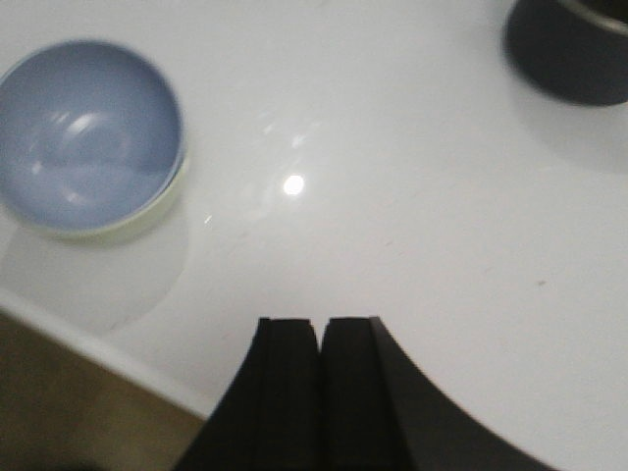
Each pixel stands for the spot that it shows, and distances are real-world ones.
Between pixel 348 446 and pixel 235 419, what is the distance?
19mm

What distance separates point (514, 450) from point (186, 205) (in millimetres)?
358

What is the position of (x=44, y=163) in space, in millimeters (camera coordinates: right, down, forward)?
(-202, -46, 370)

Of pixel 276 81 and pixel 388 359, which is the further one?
pixel 276 81

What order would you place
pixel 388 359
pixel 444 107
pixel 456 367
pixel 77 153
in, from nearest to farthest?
1. pixel 388 359
2. pixel 456 367
3. pixel 77 153
4. pixel 444 107

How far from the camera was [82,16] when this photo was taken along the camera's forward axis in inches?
19.84

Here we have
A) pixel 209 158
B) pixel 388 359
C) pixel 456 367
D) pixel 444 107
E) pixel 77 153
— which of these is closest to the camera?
pixel 388 359

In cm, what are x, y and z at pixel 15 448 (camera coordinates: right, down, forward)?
(-62.3, 47.3, 102.3)

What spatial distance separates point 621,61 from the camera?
42.4 cm

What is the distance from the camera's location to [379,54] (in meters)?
0.503

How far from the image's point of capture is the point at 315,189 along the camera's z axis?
1.367ft

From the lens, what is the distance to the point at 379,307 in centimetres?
36.9

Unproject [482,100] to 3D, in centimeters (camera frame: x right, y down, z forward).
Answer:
(16.9, -12.2, 48.0)

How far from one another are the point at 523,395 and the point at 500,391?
1.6 centimetres

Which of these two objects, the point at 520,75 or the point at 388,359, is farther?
the point at 520,75

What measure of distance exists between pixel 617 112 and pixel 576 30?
112 millimetres

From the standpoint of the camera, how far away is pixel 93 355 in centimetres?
34.4

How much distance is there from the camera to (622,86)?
0.455 m

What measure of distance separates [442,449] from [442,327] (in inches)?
12.16

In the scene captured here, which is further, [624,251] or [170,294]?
[624,251]

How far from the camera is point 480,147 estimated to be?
1.479ft

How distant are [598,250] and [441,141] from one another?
0.160 m

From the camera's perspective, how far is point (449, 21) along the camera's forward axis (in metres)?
0.534
